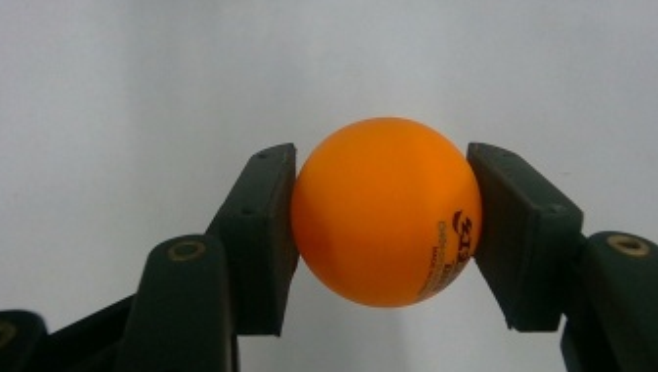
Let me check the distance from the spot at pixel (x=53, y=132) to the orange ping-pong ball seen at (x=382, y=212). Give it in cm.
Close to 20.0 centimeters.

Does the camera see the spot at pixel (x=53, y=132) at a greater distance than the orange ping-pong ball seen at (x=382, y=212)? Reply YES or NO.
YES

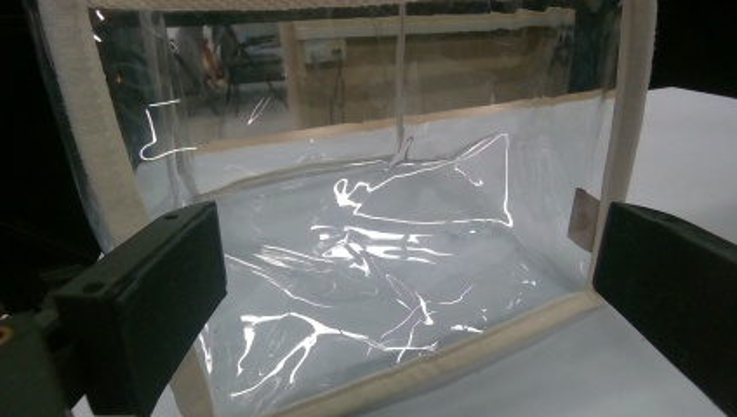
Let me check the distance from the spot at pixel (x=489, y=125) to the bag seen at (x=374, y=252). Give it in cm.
Close to 30.8 centimeters.

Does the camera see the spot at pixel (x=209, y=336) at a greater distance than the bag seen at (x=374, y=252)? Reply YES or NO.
NO

